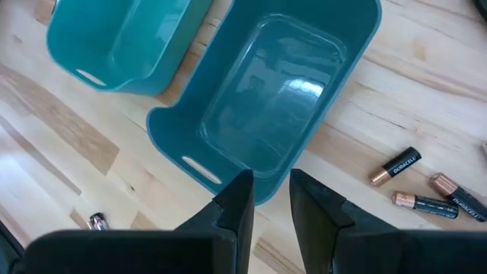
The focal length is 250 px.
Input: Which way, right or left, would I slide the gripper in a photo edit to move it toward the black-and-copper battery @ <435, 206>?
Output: Right.
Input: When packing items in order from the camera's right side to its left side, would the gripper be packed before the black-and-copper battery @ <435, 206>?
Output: No.
